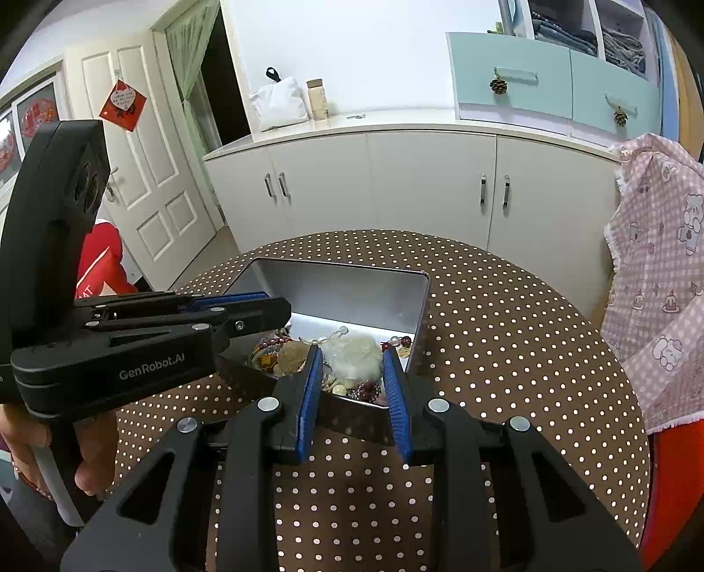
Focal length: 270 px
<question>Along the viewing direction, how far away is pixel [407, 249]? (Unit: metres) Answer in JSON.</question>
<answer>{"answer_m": 0.302}</answer>
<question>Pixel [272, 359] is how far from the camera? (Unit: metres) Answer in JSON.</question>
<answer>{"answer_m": 0.207}</answer>
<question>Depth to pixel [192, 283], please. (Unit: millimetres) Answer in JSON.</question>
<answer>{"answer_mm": 328}</answer>
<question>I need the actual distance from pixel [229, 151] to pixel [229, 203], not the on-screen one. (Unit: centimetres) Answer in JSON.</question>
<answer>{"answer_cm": 25.9}</answer>
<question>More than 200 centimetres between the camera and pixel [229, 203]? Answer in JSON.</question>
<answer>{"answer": false}</answer>
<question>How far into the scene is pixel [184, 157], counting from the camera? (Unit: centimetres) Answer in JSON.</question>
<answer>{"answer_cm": 163.7}</answer>
